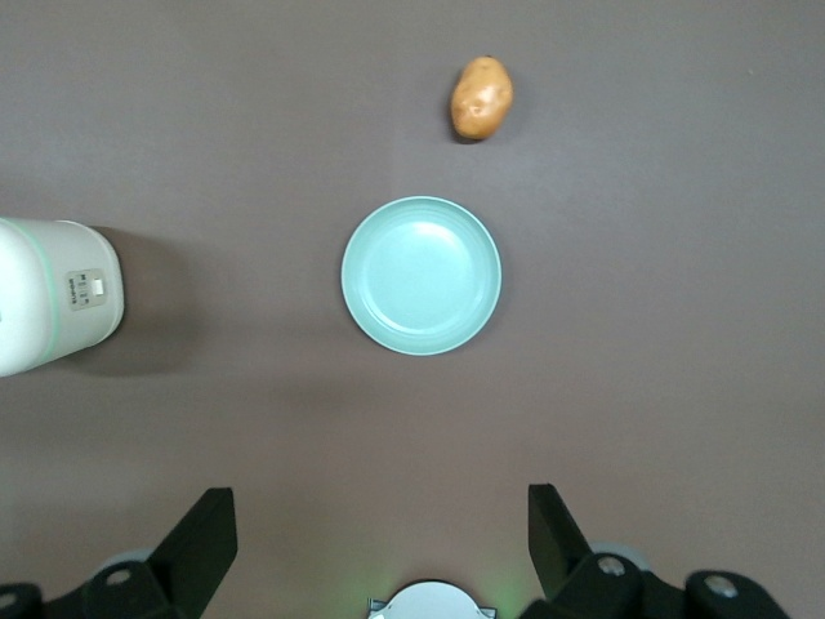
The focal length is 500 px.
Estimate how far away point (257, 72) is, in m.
0.607
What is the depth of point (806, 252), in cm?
63.8
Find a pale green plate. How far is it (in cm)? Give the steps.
Location: (422, 274)
Edge pixels: (340, 275), (502, 275)
Size in the image = 502 - 340 = 162 px
Real size ≈ 20.1 cm
Depth = focal length × real size / size in the image = 500 × 20.1 / 162 = 62.0 cm
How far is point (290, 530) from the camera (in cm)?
69.8
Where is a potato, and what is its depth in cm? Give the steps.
Location: (481, 97)
Edge pixels: (462, 137), (499, 62)
Size in the image = √((499 - 462)² + (137 - 62)²) = 84 px
Real size ≈ 9.1 cm
Depth = focal length × real size / size in the image = 500 × 9.1 / 84 = 54.2 cm
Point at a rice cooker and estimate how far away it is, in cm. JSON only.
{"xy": [52, 310], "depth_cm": 50.0}
